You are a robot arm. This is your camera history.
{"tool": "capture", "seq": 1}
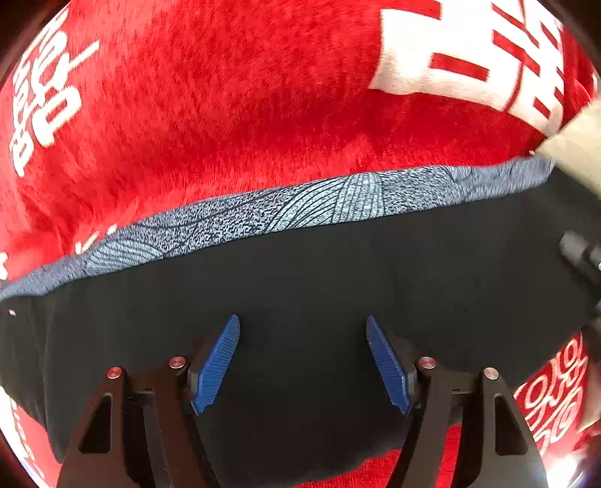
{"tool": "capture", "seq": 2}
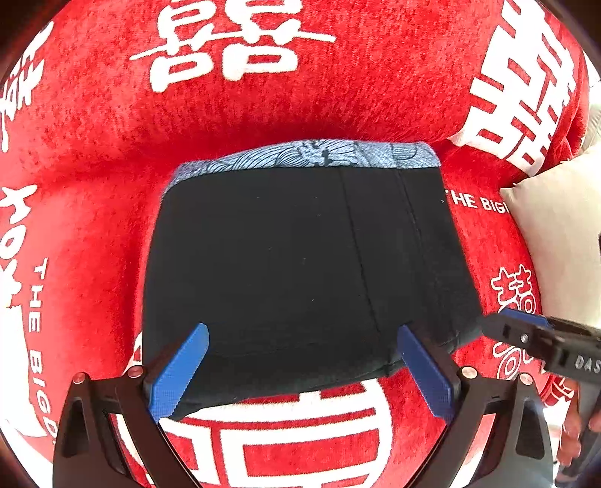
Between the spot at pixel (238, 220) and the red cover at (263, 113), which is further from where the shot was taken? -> It's the red cover at (263, 113).
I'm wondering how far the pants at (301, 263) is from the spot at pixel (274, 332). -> I'd say 2 inches.
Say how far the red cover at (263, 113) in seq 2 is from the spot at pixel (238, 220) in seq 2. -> Straight line: 5 inches.
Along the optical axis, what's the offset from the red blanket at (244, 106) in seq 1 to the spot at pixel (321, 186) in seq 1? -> Approximately 1 inch.
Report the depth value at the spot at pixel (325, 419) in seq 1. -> I'd say 4 inches.
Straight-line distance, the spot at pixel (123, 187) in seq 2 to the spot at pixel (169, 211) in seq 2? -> About 7 inches apart.
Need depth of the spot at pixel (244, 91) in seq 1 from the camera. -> Roughly 4 inches.
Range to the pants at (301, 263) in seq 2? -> About 6 inches.
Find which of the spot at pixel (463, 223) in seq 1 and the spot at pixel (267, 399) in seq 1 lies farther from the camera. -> The farther one is the spot at pixel (463, 223) in seq 1.
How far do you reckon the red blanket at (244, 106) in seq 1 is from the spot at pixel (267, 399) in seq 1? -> I'd say 7 inches.
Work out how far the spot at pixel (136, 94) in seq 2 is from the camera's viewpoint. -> Looks like 6 inches.
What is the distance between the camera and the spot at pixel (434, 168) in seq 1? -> Close to 6 inches.
